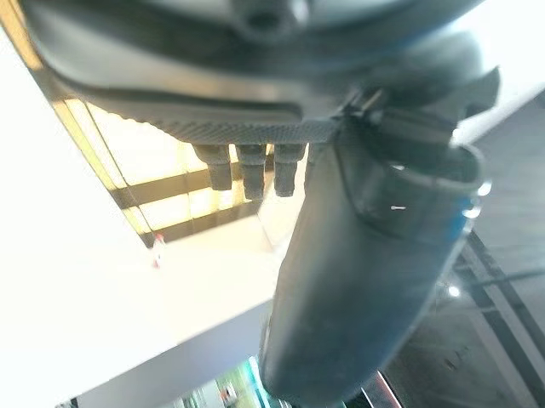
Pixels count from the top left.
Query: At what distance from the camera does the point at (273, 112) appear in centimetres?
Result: around 6.2cm
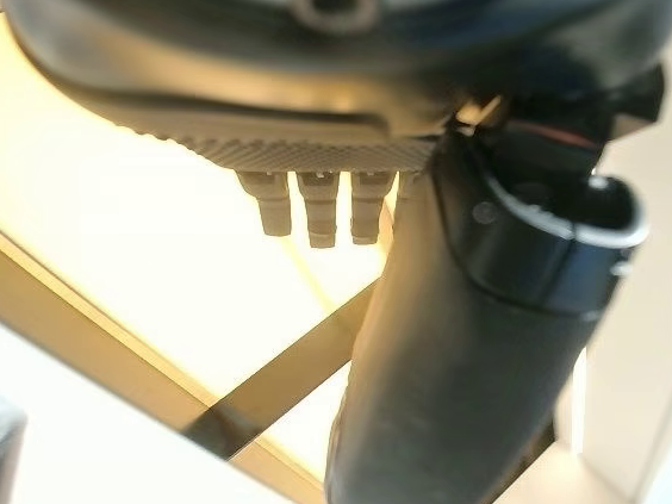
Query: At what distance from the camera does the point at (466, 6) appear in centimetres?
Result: around 4.0cm
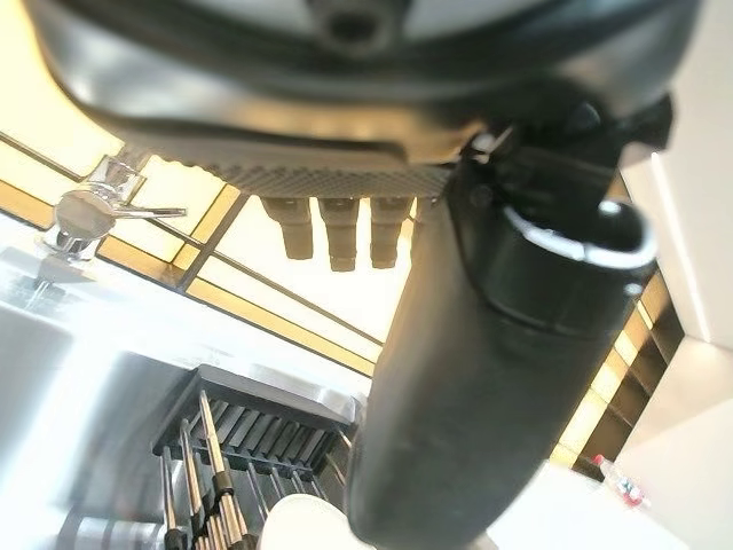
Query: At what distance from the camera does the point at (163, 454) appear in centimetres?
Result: around 34.0cm
